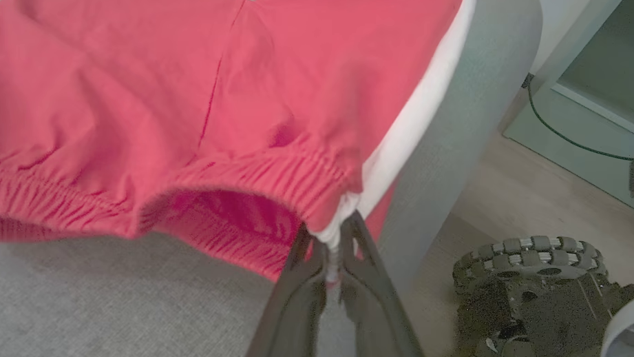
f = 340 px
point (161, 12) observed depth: 248 millimeters.
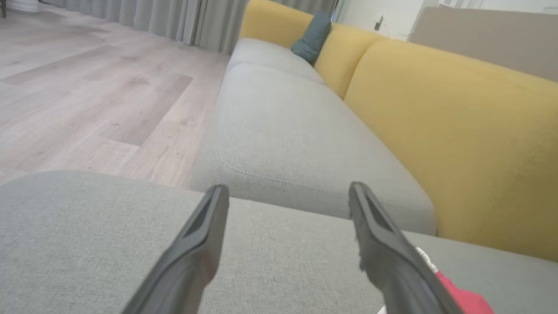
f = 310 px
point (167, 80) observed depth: 2074 millimeters.
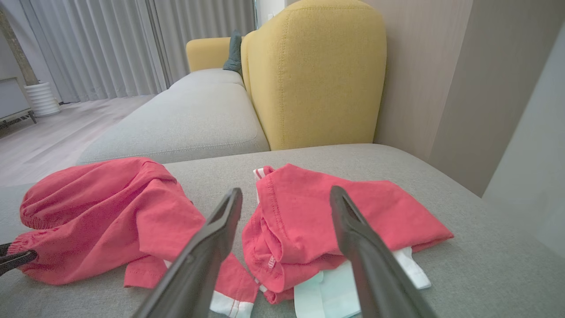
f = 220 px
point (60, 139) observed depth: 1755 millimeters.
